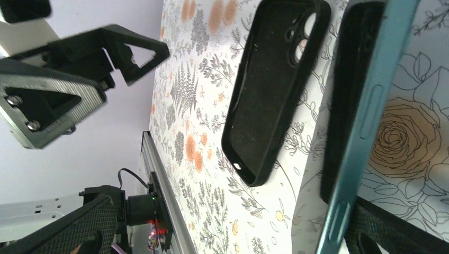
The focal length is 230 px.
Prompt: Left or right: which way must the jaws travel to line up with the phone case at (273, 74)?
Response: Right

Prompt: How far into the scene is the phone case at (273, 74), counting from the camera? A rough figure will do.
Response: 18 cm

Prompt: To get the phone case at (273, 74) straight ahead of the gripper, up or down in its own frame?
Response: Up

